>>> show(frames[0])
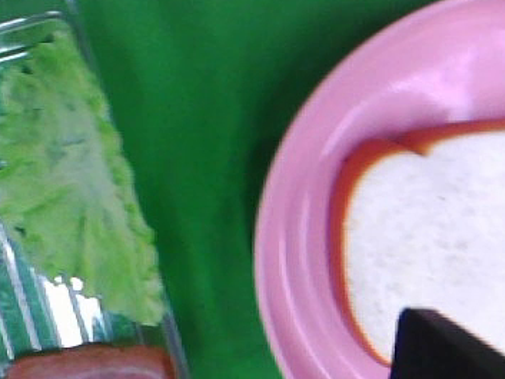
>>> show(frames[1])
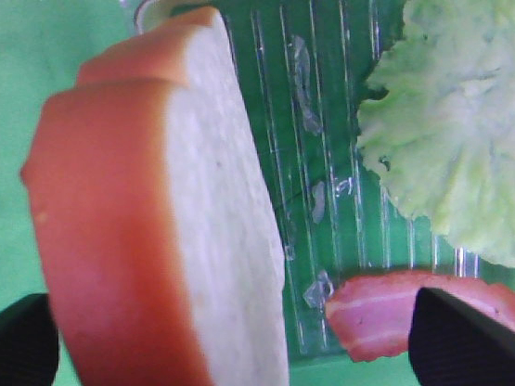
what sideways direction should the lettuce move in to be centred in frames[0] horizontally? right
